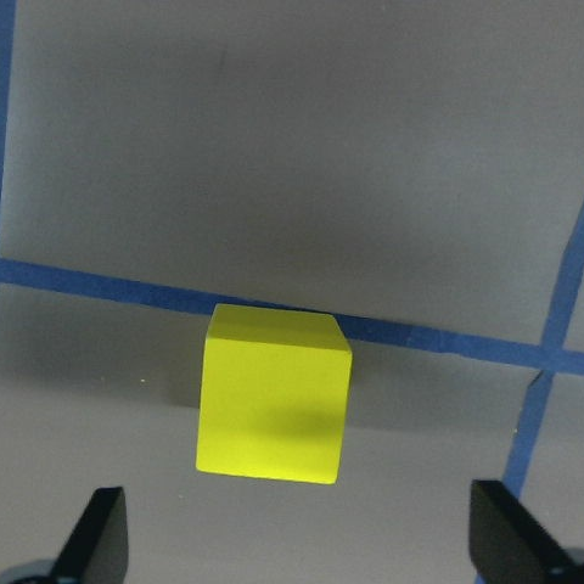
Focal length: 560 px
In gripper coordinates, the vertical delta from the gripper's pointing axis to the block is 22 millimetres up.
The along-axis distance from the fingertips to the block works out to 25 millimetres.
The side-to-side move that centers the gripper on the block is 5 millimetres to the left.
